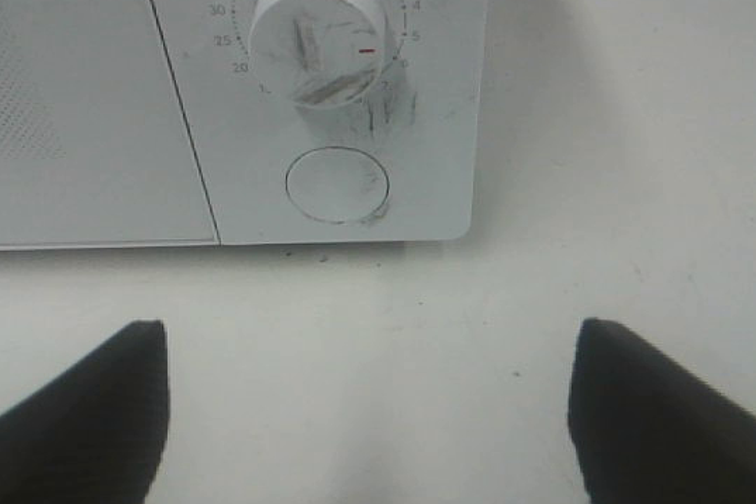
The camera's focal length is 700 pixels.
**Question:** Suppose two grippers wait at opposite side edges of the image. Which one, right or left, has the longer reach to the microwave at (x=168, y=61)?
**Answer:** Right

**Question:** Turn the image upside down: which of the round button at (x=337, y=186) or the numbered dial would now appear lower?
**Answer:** The numbered dial

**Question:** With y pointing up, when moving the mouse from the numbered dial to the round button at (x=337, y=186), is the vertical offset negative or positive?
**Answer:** Negative

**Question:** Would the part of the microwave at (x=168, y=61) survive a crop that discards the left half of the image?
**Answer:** No

